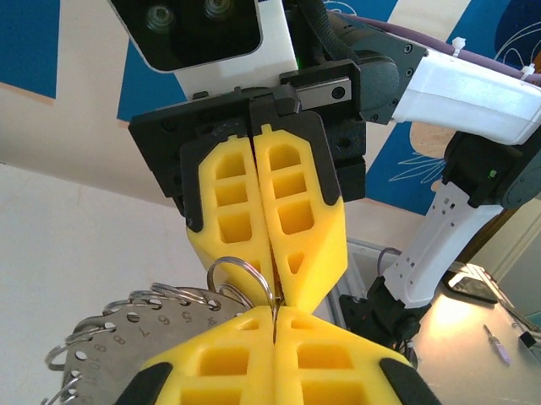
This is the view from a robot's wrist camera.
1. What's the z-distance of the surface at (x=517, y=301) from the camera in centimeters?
approx. 157.7 cm
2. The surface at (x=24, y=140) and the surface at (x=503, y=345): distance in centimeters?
approx. 110.9 cm
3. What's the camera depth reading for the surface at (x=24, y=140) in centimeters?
approx. 66.1 cm
